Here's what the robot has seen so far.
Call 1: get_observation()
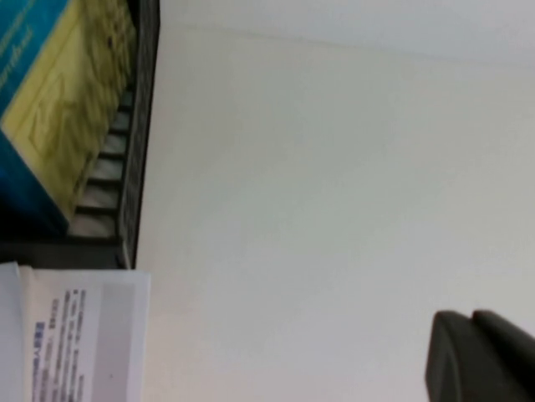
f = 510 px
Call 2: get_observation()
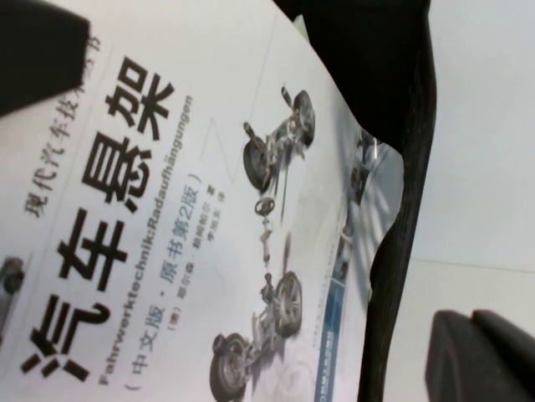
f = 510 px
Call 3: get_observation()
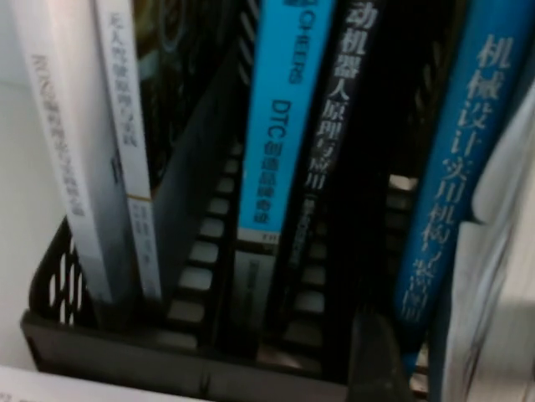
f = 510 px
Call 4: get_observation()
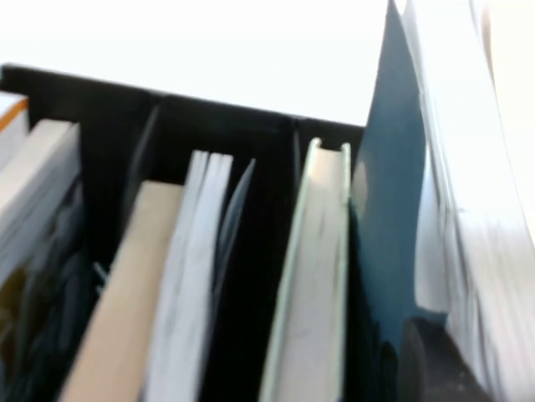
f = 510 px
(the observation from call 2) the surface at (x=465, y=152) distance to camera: 40.6 centimetres.
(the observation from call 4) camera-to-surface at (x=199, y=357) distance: 17.3 centimetres.
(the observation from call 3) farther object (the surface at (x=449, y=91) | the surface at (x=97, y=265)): The surface at (x=97, y=265).
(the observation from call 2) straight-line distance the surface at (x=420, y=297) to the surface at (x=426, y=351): 5.1 centimetres.
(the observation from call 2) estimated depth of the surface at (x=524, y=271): 46.7 centimetres.
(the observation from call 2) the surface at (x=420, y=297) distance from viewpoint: 46.2 centimetres.
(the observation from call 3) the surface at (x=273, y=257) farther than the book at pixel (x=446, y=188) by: 4.1 centimetres.
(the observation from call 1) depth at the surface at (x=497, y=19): 47.0 centimetres.
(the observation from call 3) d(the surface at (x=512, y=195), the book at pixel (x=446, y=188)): 6.3 centimetres.
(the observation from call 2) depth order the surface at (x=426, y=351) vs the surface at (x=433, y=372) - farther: The surface at (x=426, y=351).
